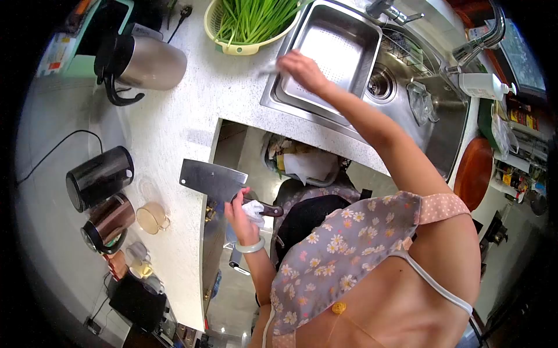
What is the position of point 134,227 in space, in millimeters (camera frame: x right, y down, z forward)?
(-661, 210, 538)

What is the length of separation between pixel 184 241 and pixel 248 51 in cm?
64.4

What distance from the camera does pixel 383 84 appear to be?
2.147ft

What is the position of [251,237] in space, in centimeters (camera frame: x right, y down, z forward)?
(-8.5, 13.5, 39.1)

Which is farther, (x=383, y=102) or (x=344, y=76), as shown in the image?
(x=383, y=102)

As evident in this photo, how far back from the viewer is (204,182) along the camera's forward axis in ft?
1.32

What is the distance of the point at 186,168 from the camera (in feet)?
1.29

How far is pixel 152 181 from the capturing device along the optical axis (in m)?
0.48

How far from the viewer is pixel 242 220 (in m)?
0.39

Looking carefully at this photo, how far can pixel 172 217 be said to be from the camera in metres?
0.52

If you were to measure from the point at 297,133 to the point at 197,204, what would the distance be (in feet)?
1.21

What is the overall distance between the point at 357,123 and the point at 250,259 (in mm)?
382

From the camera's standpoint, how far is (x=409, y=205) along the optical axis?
16.9 cm

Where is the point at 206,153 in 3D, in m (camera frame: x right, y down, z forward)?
(-0.227, -0.072, 0.458)

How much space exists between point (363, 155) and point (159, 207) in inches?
26.68

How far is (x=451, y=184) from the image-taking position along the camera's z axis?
0.52 metres

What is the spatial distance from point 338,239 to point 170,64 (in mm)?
599

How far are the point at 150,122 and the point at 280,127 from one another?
0.41 m

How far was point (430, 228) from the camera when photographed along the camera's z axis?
0.14 m
